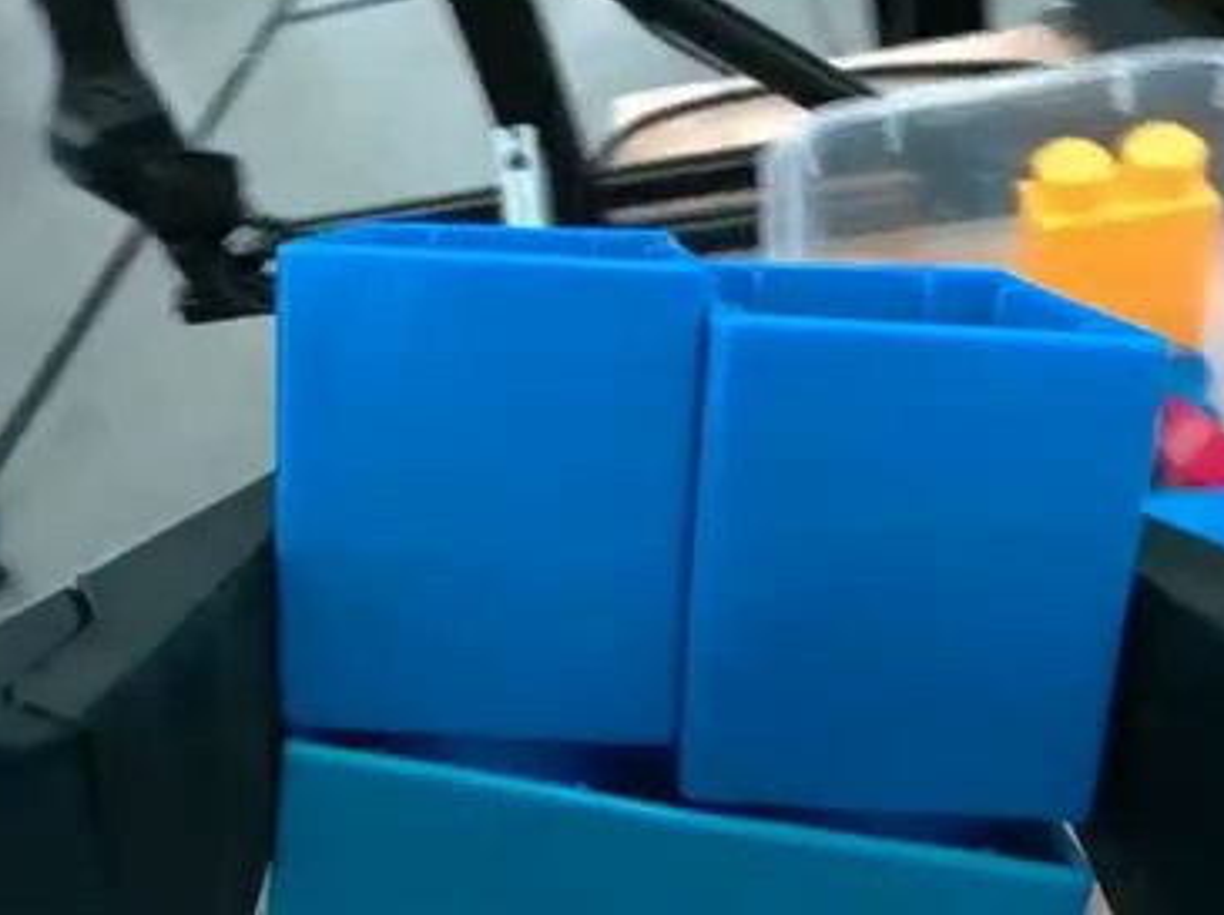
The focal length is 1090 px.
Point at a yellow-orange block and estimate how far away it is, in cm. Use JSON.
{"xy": [1121, 212], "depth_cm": 40.8}
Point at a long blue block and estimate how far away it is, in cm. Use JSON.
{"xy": [414, 836], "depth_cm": 8.1}
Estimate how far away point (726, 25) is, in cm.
53.3
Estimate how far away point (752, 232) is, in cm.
61.9
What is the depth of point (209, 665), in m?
0.075
